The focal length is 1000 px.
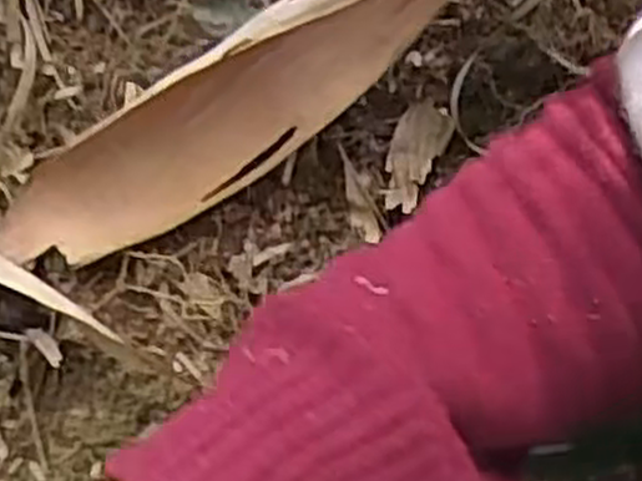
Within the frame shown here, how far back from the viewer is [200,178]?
0.41 metres

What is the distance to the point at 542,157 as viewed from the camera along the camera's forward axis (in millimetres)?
311

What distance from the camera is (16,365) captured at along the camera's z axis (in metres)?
0.42

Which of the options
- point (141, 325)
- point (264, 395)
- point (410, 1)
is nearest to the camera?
point (264, 395)

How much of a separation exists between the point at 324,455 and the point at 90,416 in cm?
19.0

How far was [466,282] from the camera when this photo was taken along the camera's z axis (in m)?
0.29

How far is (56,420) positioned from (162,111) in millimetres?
139

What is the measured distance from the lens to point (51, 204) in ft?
1.38

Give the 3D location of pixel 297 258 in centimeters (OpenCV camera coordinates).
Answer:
(-0.9, 0.7, 42.3)

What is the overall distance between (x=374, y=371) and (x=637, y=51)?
130mm

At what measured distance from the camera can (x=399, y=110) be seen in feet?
1.35

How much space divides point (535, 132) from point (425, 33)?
0.09 metres

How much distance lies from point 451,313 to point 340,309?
0.03 meters

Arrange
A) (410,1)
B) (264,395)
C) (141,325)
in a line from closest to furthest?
1. (264,395)
2. (410,1)
3. (141,325)

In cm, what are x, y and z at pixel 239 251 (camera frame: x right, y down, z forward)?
(-3.3, 0.4, 42.6)

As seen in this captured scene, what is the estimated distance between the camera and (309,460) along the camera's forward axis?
0.878 ft

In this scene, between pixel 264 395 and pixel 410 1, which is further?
pixel 410 1

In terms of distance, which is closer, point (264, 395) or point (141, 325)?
point (264, 395)

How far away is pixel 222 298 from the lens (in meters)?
0.41

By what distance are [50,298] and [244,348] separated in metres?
0.14

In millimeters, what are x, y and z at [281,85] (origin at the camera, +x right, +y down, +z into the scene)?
(-15, -62, 396)

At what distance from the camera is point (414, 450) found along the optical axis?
0.28 meters
